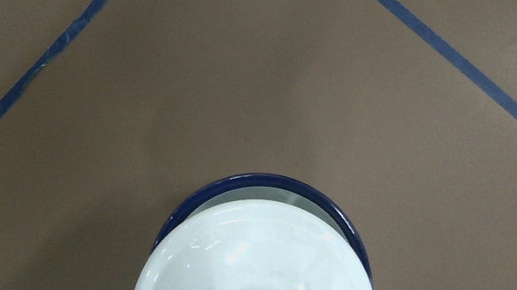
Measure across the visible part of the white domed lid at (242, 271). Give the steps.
Actual size ≈ 9.1 cm
Opposite edges: (142, 271), (365, 271)
Size in the image = 365 - 142 = 223 px
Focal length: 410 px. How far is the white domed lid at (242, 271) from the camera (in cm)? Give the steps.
Distance = focal length × actual size / size in the image = 410 × 9.1 / 223 = 16.7 cm
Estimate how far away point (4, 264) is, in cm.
29.5
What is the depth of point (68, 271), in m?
0.294
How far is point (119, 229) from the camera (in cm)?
29.7
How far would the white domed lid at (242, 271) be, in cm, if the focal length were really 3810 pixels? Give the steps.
Distance = focal length × actual size / size in the image = 3810 × 9.1 / 223 = 155.5 cm
